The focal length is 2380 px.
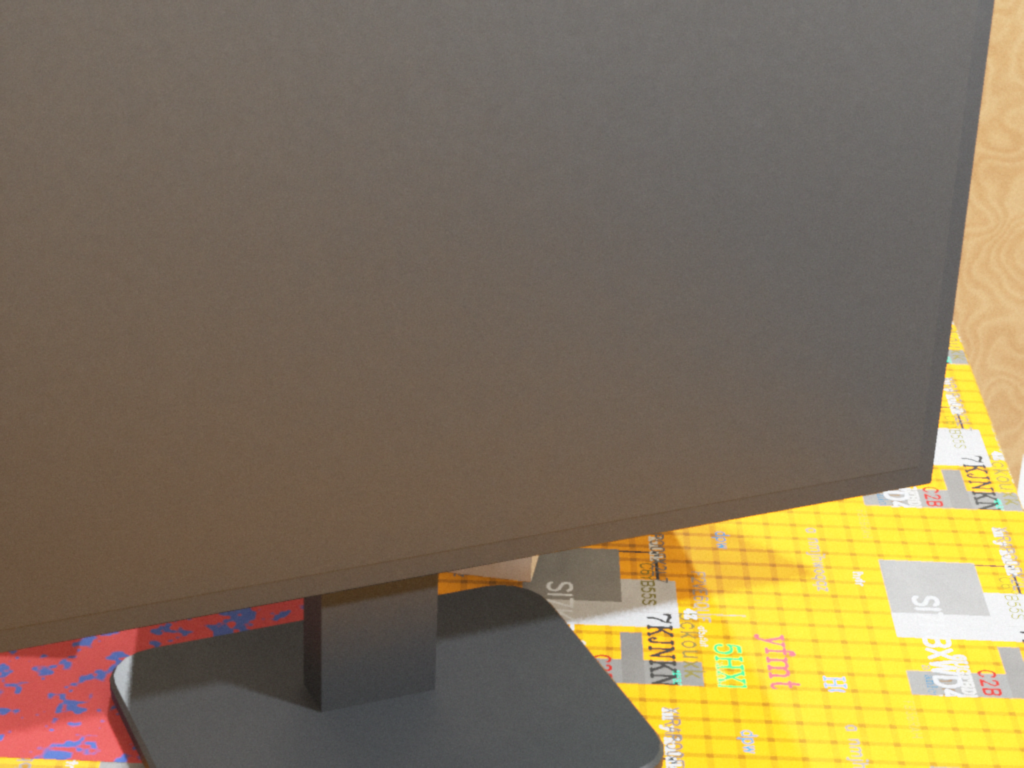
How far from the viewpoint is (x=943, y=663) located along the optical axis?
1.146 metres

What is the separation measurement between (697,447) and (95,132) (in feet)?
1.067

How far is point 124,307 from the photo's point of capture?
93.5 centimetres

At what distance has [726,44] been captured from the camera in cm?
99.4

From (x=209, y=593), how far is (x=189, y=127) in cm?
21.0

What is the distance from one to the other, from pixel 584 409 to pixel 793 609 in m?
0.205

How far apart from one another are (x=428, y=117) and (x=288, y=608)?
315 mm

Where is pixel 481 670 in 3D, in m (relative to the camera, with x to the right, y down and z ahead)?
(-0.014, 0.133, 1.106)

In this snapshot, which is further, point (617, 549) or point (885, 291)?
point (617, 549)

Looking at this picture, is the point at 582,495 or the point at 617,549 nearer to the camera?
the point at 582,495

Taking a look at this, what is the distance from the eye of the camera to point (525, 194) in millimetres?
986

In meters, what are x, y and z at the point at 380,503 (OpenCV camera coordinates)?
(-0.057, 0.051, 1.022)

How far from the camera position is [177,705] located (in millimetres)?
1070

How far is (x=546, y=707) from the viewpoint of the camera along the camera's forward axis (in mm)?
1080

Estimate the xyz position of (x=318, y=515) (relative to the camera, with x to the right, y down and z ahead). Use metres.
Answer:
(-0.082, 0.056, 1.012)

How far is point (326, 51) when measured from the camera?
0.923 meters

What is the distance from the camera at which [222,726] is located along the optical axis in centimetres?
105.7

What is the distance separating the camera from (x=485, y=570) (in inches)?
47.21

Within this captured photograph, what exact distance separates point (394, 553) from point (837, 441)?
22.1 cm

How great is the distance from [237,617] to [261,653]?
0.167 ft
